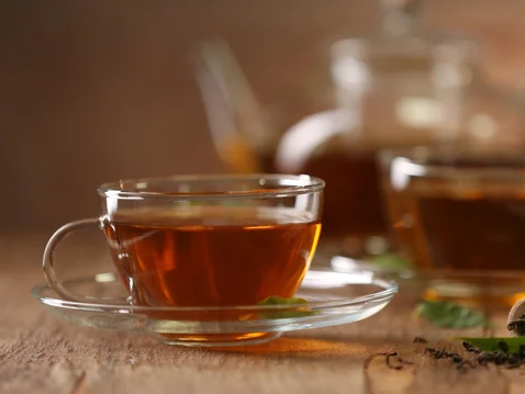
Query: Compare the real-world size of the glass saucer at <223, 319> and the glass teacup at <205, 238>. Which is larger?
Result: the glass saucer
Query: Tell me how far into the scene the glass rim of cup at <224, 193> sits, measured from the camera.
Result: around 54.5 centimetres
Query: Whats the length of the glass rim of cup at <224, 193>
Result: around 8.9 centimetres
Query: I'm wondering how far the glass teapot at <398, 115> is from the teapot lid at <401, 32>.
Result: around 5.9 centimetres
Query: Distance, the glass rim of cup at <224, 193> to the glass saucer at <223, 319>?
Result: around 4.6 centimetres
